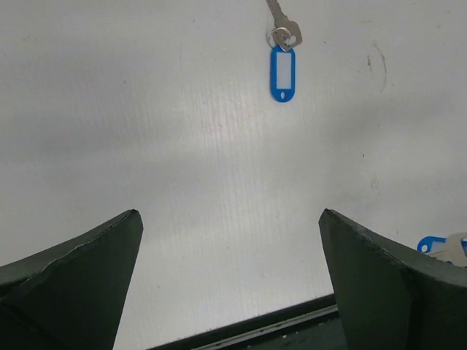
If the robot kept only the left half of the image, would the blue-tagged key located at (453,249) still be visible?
No.
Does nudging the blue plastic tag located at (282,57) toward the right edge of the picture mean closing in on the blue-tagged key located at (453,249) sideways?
Yes.
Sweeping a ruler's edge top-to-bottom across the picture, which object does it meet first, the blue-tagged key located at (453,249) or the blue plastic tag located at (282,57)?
The blue plastic tag.
